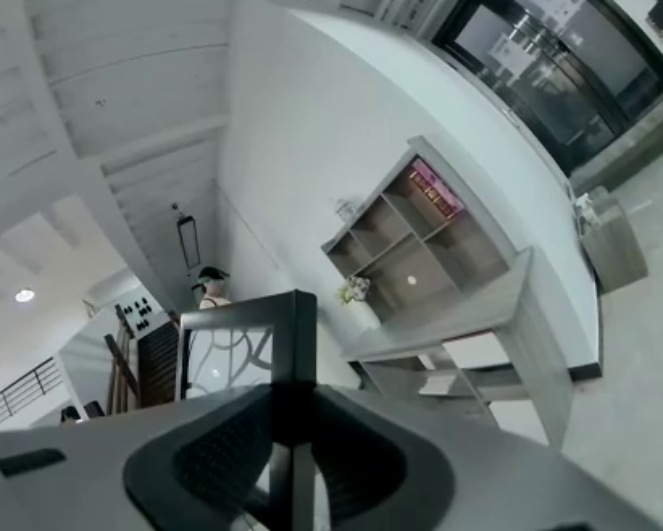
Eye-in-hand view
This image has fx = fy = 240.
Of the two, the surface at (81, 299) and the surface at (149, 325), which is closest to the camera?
surface at (81, 299)
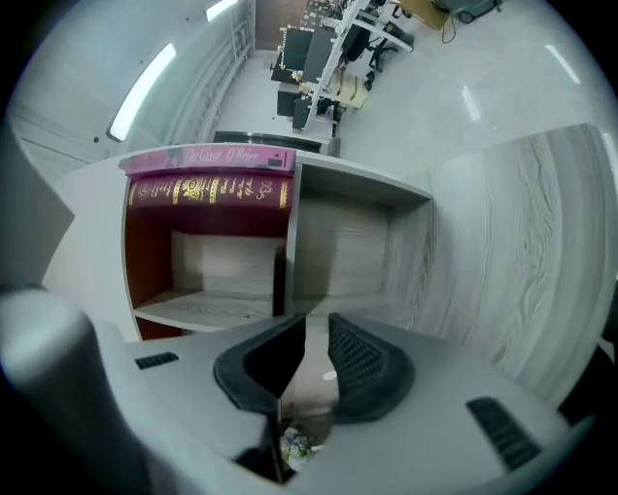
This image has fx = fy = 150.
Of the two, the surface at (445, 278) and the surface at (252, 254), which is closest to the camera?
surface at (445, 278)
